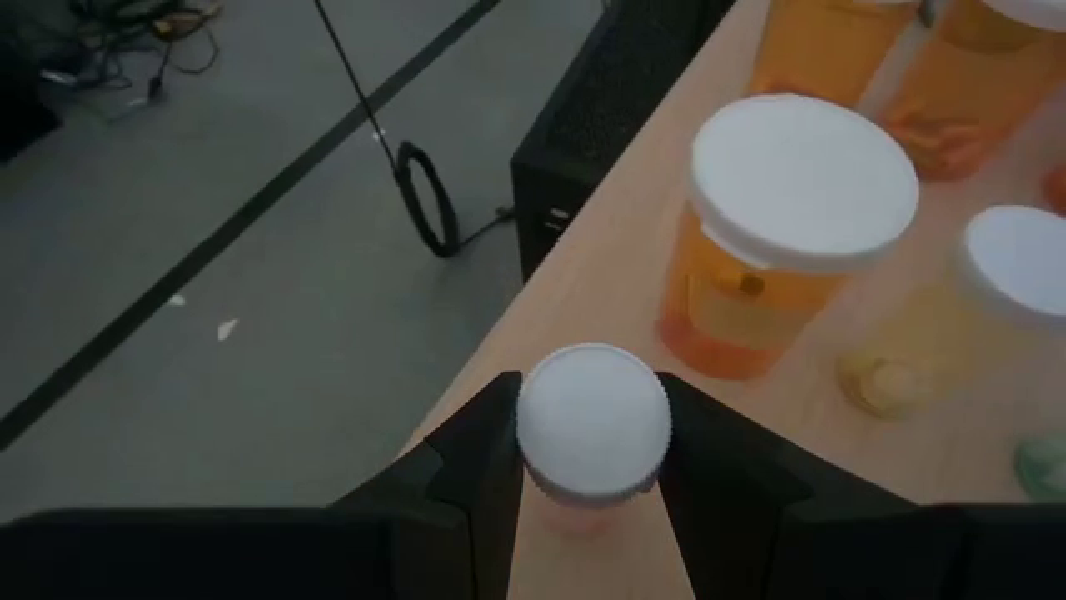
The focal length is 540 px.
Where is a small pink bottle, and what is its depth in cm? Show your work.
Position in the image: (593, 427)
Edge pixels: (555, 352), (630, 499)
Span in pixels = √((630 - 555)² + (499 - 352)²) = 165 px
Physical span ≈ 2.6 cm
Depth = focal length × physical span / span in pixels = 540 × 2.6 / 165 = 8.5 cm
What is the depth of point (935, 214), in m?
0.179
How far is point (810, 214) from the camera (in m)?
0.107
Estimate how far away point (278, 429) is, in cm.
110.9
